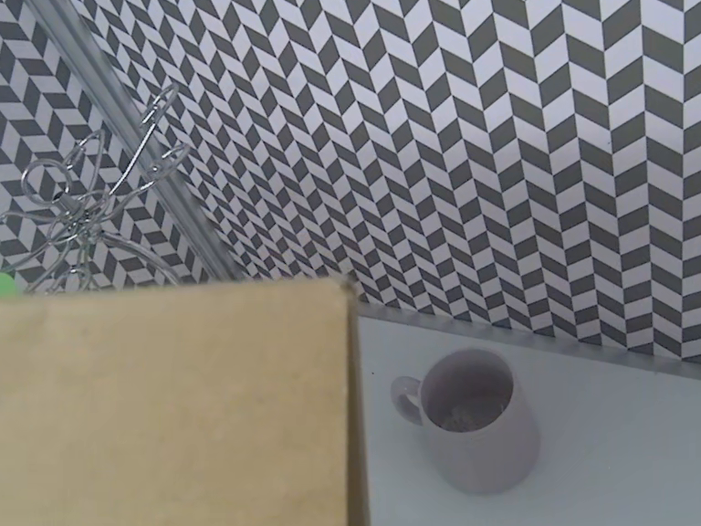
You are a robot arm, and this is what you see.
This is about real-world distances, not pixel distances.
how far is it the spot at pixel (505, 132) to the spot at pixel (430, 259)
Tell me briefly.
Roughly 19.0 cm.
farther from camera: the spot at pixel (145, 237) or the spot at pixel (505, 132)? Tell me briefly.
The spot at pixel (145, 237) is deeper.
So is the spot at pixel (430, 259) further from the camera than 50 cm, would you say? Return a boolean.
true
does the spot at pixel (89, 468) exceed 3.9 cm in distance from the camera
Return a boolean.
true
